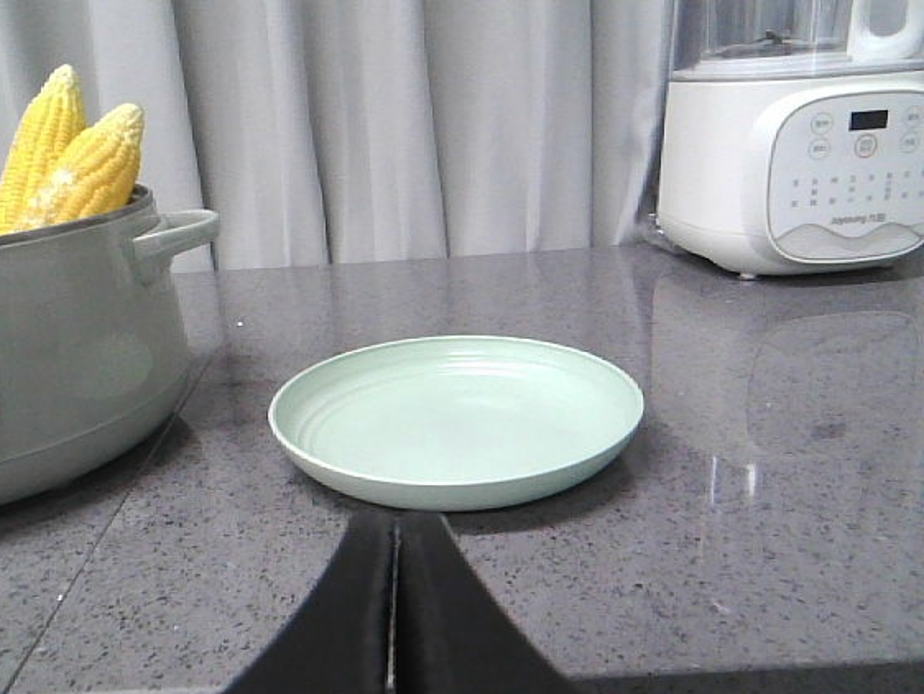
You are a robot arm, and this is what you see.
Estimate how far the pot sits to the left or right of the gripper tips.
(A) 0.16 m right
(B) 0.16 m left
B
Tell me whether the jaws would still fall short of the pot once pushed 0.6 m along their axis.
(A) Yes
(B) No
B
Measure the gap from the fingertips to the green plate.
(A) 0.21 m
(B) 0.33 m
B
